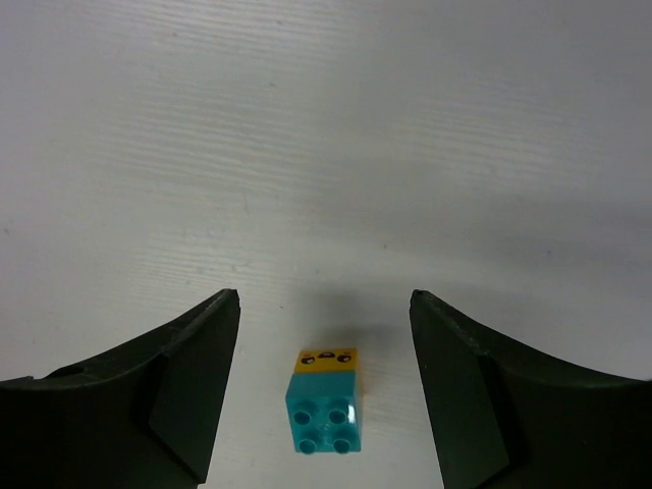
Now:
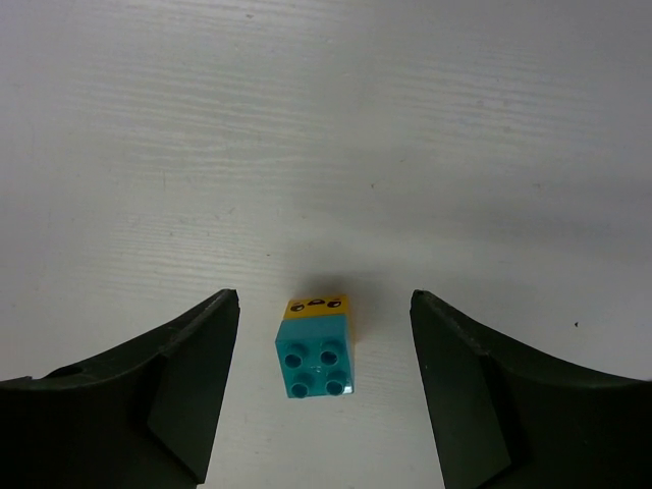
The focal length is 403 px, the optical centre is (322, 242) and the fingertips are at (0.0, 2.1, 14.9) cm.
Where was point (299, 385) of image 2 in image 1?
[306, 441]
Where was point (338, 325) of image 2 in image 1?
[347, 382]
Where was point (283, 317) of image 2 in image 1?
[294, 370]
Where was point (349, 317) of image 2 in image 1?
[359, 374]
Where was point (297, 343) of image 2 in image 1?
[307, 400]
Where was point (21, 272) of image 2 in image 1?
[43, 311]
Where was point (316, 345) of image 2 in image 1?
[325, 403]
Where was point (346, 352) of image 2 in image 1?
[354, 412]
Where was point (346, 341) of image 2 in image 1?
[355, 400]
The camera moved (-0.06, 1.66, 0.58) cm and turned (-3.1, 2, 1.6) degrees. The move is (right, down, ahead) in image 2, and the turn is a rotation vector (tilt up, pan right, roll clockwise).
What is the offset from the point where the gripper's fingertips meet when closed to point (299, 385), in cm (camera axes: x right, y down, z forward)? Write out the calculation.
Match in image 1: (306, 441)
Lens distortion: small
Corrected for the turn = (306, 441) rotated by (3.1, -2, -1.6) degrees = (298, 415)
Shift in y = 415 - 385 = 30 px
Pixels from centre = 415 - 242 = 173 px
Depth = (focal length * move down - pixels from centre * move ahead) / shift = (403 * 1.66 - 173 * 0.58) / 30 = (668.98 - 100.34) / 30 = 568.64 / 30 = 19.0 cm
Right of the camera = (x - centre x) * depth / focal length = (299 - 322) * 19.0 / 403 = -1.1 cm
Down from the camera = (y - centre y) * depth / focal length = (385 - 242) * 19.0 / 403 = 6.7 cm
Offset = (right, down, depth) - fingertips = (-1.1, 6.7, 19.0) - (0.0, 2.1, 14.9) = (-1.1, 4.6, 4.1) cm
If I closed now, would that point be between the fingertips? no
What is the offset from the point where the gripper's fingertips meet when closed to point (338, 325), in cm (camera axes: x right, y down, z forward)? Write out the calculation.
Match in image 1: (347, 382)
Lens distortion: small
Corrected for the turn = (347, 382) rotated by (3.1, -2, -1.6) degrees = (336, 357)
Shift in y = 357 - 325 = 32 px
Pixels from centre = 357 - 242 = 115 px
Depth = (focal length * move down - pixels from centre * move ahead) / shift = (403 * 1.66 - 115 * 0.58) / 32 = (668.98 - 66.7) / 32 = 602.28 / 32 = 18.8 cm
Right of the camera = (x - centre x) * depth / focal length = (338 - 322) * 18.8 / 403 = 0.7 cm
Down from the camera = (y - centre y) * depth / focal length = (325 - 242) * 18.8 / 403 = 3.9 cm
Offset = (right, down, depth) - fingertips = (0.7, 3.9, 18.8) - (0.0, 2.1, 14.9) = (0.7, 1.8, 3.9) cm
If I closed now, would that point be between the fingertips? no
